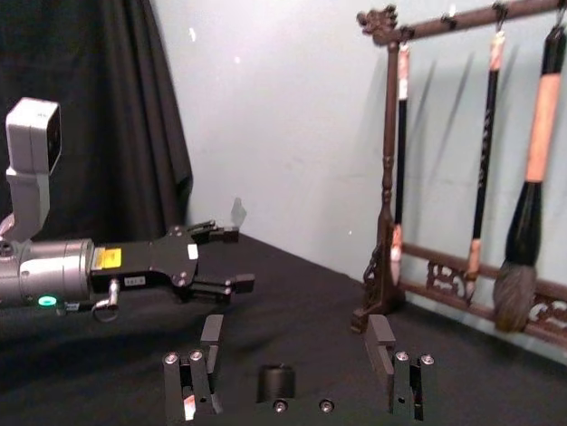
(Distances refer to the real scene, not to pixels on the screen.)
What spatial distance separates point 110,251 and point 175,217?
2.139 feet

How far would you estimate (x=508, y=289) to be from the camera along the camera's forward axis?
1.022 ft

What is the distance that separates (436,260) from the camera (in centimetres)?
39.0

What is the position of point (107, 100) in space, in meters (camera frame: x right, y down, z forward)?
(-0.436, -0.279, 0.871)

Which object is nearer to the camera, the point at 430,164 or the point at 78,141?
the point at 430,164

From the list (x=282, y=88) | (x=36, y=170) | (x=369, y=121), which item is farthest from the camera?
(x=282, y=88)

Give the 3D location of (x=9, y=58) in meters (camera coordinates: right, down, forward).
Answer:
(-0.578, -0.326, 0.740)

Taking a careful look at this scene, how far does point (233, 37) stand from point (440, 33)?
19.26 inches

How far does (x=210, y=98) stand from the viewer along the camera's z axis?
2.718 feet

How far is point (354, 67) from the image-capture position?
1.663 feet

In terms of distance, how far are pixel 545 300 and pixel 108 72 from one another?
0.953 metres

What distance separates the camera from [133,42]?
88.4 cm

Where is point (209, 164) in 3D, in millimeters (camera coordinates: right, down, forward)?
(-186, -122, 898)

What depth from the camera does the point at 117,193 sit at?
36.32 inches

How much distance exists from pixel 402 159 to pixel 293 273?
28.9cm

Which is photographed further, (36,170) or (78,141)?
(78,141)

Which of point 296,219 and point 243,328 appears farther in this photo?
point 296,219

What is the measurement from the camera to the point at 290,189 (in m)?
0.669

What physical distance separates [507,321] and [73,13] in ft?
3.285

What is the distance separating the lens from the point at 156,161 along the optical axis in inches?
36.69

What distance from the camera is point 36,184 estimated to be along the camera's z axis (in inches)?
10.03

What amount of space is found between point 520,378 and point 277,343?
25.0cm

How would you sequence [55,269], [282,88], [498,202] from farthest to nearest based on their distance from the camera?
[282,88], [498,202], [55,269]
